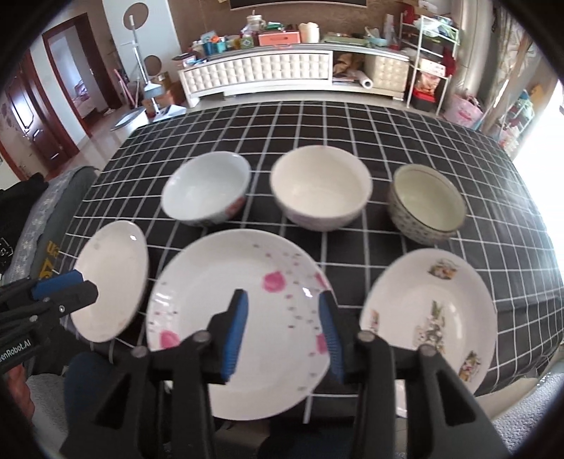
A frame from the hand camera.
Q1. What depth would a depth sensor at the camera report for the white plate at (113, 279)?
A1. Looks like 9 inches.

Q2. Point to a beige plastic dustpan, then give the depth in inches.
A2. I can't see the beige plastic dustpan here.

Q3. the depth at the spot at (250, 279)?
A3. Maybe 9 inches.

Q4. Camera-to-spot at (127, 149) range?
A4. Roughly 17 inches.

